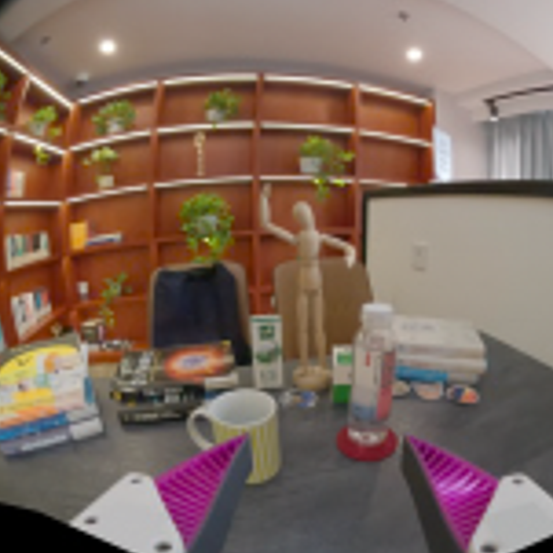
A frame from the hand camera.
Judging from the image, how far is the mug at column 265, row 444 from the small cup at column 368, row 441?
0.15 m
The shelves at column 206, row 181 to point column 518, row 97, how far?
2.78 m
Let me know the depth of point column 481, row 115.
2.38 m
In terms of depth, which comes first from the camera: the small cup at column 368, row 441 or the shelves at column 206, row 181?
the small cup
Not the pixel distance, the real one: how far is point column 177, row 181 from point column 444, row 130?
2.38 m
What's the camera depth reading for the mug at column 265, row 444?
0.33 m
Point column 254, row 144 vs point column 382, row 441: is the first one farther from the camera?
yes
If I drew a straight line from point column 382, row 441 to point column 254, row 144, how long would it be?
2.32 m
